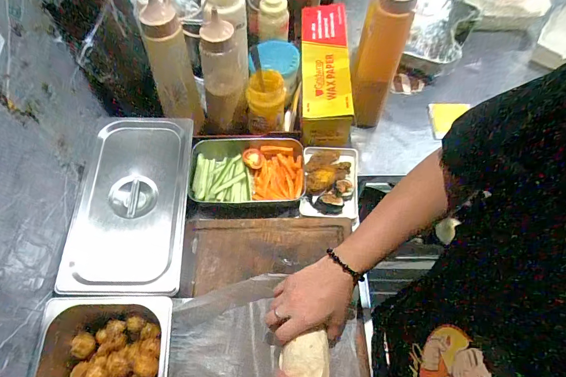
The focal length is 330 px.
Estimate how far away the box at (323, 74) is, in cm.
72.6
